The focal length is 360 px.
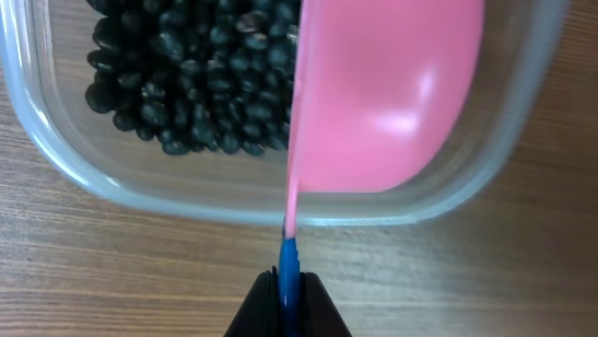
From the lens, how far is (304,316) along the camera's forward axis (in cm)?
7.2

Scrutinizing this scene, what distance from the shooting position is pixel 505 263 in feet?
0.844

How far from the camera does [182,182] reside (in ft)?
0.616

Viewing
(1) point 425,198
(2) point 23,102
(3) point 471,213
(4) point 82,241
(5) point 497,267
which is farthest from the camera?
(5) point 497,267

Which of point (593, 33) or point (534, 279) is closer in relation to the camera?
point (593, 33)

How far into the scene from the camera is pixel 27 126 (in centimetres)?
9.6

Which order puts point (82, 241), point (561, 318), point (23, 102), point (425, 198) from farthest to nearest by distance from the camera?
point (561, 318) > point (82, 241) > point (425, 198) > point (23, 102)

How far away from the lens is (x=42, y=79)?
0.314 feet

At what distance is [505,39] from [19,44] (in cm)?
21.4

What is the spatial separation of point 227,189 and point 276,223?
0.117 feet

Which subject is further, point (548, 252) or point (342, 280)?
point (548, 252)

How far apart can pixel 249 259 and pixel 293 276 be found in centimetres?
14.0

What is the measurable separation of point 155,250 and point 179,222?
2.3 centimetres

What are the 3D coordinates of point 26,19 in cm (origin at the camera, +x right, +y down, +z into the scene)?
(-7.2, -3.9, 9.0)

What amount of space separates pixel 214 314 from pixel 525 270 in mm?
224

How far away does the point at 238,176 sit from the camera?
19.3cm

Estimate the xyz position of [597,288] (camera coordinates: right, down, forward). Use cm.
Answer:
(23.6, 9.5, 28.7)

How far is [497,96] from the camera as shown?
202mm

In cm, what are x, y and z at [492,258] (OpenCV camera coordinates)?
(13.6, 6.3, 25.3)

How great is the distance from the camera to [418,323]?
26.4 cm

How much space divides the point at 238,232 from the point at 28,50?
138mm

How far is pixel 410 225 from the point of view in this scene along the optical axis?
228 millimetres

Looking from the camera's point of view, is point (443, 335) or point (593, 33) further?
point (443, 335)
